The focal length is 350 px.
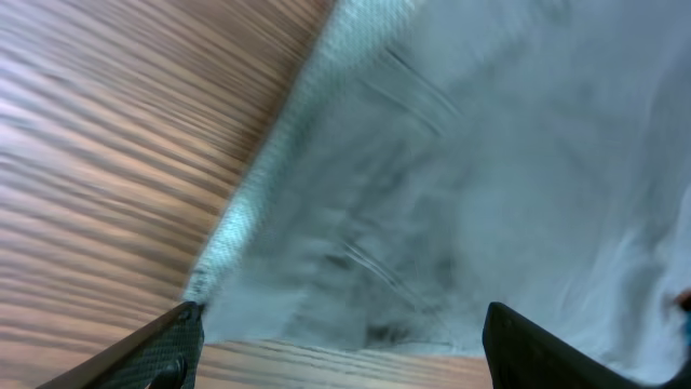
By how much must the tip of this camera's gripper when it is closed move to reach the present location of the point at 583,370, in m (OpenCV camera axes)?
(0.042, -0.004, -0.035)

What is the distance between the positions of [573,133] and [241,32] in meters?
0.16

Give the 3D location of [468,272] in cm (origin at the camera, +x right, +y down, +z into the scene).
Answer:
(7.2, 4.6, 20.8)

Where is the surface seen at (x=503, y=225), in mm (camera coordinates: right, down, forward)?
(87, 17, 194)

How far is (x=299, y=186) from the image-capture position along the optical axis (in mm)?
135

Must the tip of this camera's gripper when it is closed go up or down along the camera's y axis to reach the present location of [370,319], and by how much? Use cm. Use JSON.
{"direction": "down", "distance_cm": 3.7}

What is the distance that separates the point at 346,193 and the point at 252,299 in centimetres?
6.6

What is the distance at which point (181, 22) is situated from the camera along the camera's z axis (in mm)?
93

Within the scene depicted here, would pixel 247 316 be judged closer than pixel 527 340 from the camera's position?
No

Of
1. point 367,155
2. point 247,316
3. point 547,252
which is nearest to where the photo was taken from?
point 367,155

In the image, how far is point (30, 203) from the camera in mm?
104

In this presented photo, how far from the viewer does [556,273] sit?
0.788ft

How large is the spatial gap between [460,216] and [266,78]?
0.387ft

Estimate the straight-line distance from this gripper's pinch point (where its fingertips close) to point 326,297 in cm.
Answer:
8.3

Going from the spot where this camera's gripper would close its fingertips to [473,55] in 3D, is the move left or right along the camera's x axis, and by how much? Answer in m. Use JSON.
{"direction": "right", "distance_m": 0.048}

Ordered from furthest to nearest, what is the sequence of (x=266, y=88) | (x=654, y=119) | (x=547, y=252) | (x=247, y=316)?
1. (x=547, y=252)
2. (x=654, y=119)
3. (x=247, y=316)
4. (x=266, y=88)

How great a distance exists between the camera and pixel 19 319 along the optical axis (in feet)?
0.41

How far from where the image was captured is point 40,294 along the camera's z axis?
12.1 centimetres

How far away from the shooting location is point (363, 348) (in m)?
0.22

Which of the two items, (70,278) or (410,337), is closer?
(70,278)

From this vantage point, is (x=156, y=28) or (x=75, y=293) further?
(x=75, y=293)

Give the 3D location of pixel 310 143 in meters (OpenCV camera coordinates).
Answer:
(-0.013, -0.019, 0.126)

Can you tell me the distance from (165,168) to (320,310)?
0.347 ft

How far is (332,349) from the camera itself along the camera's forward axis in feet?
0.67

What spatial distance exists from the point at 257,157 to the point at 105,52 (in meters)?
0.05

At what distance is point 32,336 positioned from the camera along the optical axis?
0.13 metres
